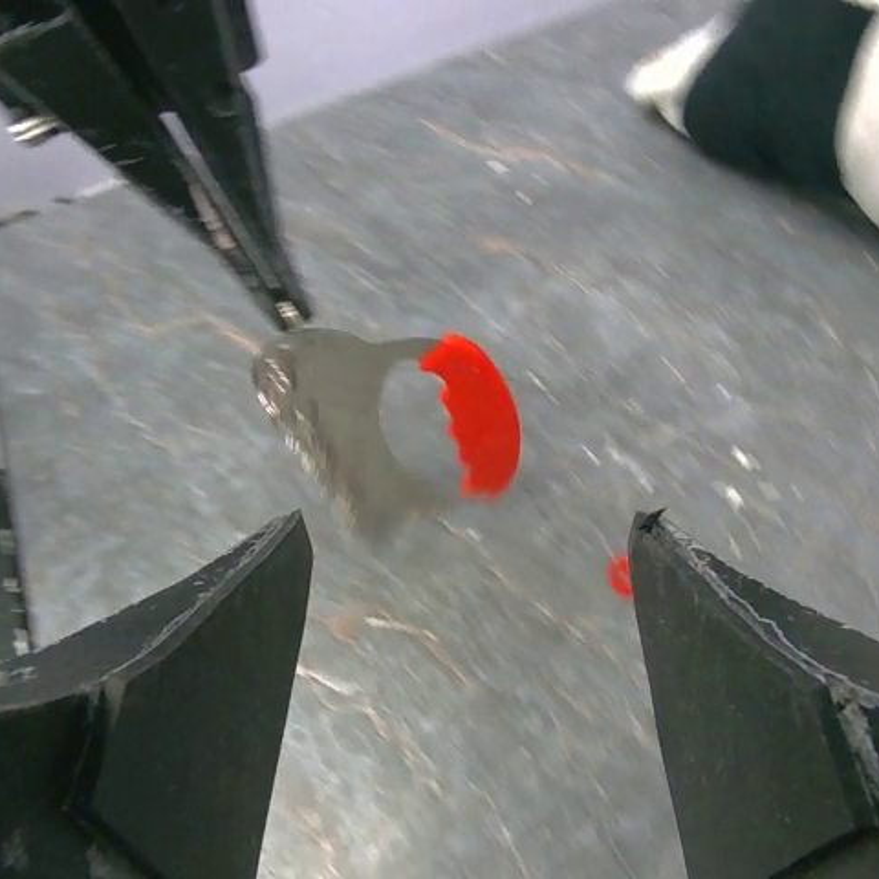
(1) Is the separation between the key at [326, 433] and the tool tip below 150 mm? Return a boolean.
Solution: true
